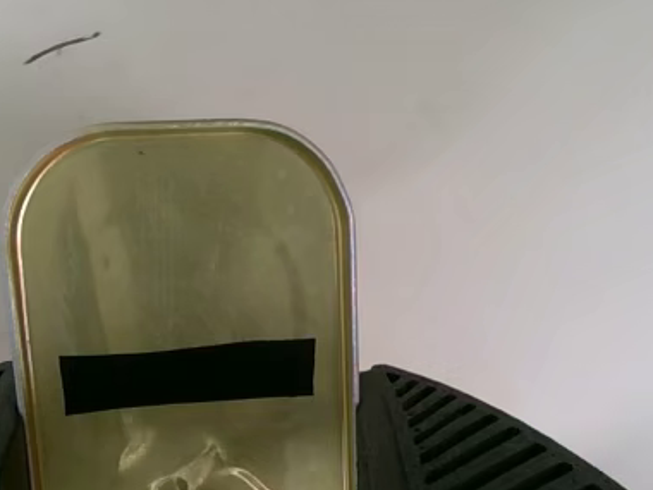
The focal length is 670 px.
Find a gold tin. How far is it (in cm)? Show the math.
Location: (191, 265)
Edge pixels: (26, 419), (352, 407)
Size in the image = sqrt((352 - 26)^2 + (419 - 407)^2) = 326 px
True size: about 5.6 cm
Distance = focal length * true size / size in the image = 670 * 5.6 / 326 = 11.5 cm
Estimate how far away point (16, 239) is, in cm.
11.0
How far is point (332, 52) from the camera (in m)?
0.20
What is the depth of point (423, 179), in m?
0.20
